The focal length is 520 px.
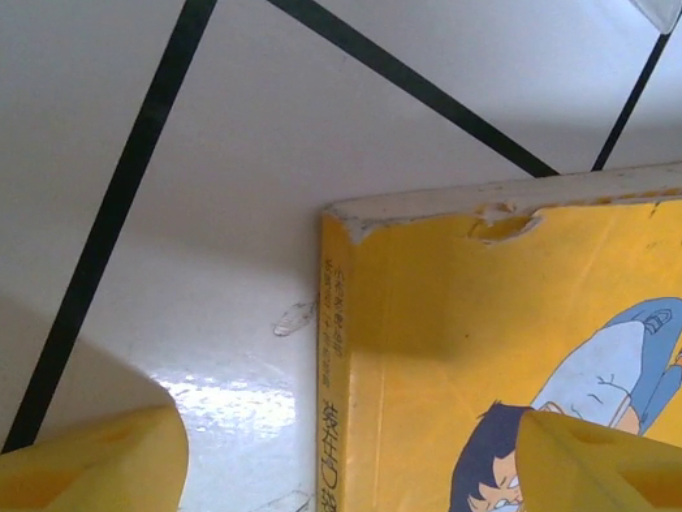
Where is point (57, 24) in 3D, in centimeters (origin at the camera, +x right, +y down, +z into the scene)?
(-3.7, -3.0, 6.5)

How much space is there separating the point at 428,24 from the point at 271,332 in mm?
63

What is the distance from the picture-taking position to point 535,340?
11.3cm

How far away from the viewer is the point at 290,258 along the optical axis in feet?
0.31

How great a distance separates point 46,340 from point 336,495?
64 millimetres

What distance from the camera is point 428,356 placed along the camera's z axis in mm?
99

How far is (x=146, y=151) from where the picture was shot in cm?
7.6

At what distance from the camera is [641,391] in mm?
143

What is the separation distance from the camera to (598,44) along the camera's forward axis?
0.11 metres

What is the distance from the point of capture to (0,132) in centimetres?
6.6

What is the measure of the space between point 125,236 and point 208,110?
0.02m

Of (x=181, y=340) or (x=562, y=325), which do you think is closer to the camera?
(x=181, y=340)

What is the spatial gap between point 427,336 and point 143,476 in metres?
0.05

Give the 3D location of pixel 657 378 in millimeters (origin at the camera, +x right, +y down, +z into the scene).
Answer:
(89, 34, 144)

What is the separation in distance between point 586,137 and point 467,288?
2.14 inches

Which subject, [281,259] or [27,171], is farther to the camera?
[281,259]

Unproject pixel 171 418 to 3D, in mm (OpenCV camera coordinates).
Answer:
(-29, 28, 89)

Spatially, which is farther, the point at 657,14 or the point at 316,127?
the point at 657,14

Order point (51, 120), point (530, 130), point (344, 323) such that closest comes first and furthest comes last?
point (51, 120) < point (344, 323) < point (530, 130)

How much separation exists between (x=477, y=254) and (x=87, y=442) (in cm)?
7.1

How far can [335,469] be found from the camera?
4.13 inches

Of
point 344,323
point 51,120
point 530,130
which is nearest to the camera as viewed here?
point 51,120

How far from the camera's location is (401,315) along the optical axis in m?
0.09
